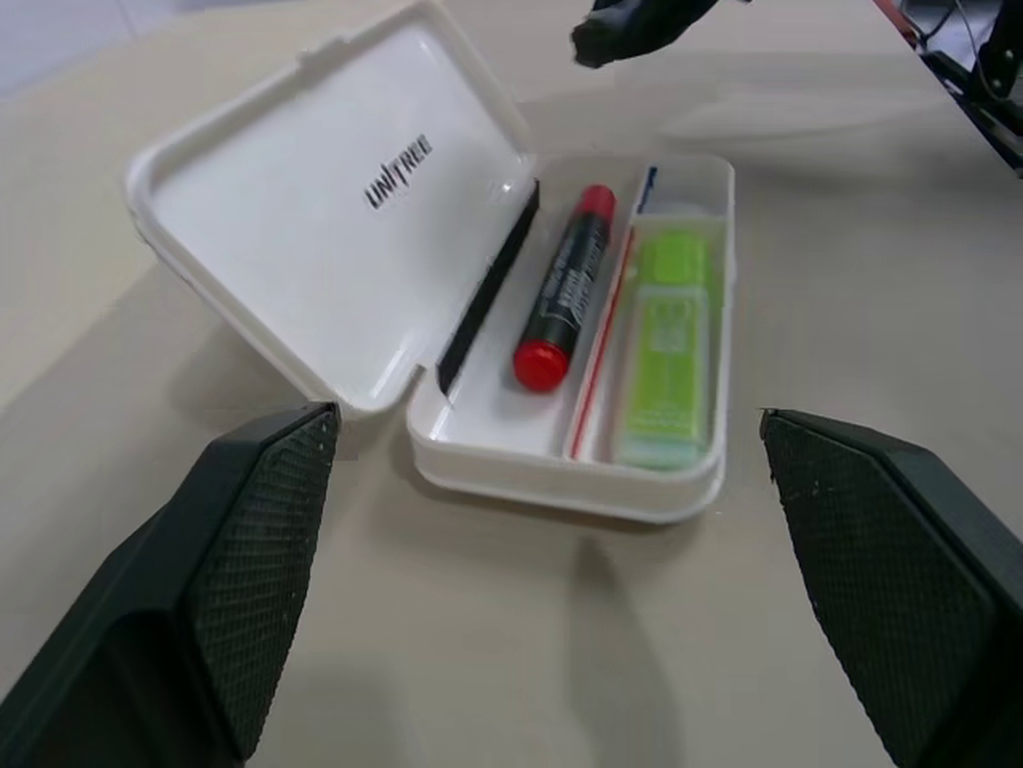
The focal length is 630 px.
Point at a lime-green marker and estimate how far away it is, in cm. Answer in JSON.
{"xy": [662, 412], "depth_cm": 17.8}
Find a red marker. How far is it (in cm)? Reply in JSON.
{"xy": [545, 351], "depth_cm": 20.0}
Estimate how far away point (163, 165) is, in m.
0.153
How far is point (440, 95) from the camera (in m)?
0.262
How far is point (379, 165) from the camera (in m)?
0.220
